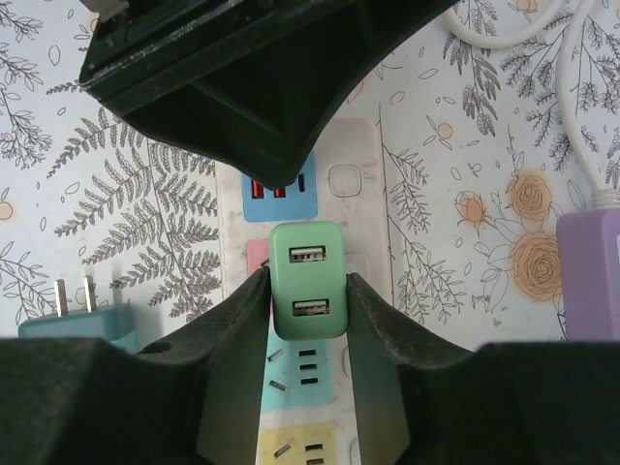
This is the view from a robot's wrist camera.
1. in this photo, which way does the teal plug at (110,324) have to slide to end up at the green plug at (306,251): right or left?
right
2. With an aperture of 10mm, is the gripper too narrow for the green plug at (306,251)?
yes
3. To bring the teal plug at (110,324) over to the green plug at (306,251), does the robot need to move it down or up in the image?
up
